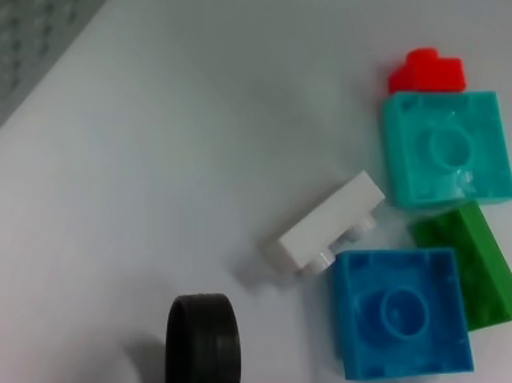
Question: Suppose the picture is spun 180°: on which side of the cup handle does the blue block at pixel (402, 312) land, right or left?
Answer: left

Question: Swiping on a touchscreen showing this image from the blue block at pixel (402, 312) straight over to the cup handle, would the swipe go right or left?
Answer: left

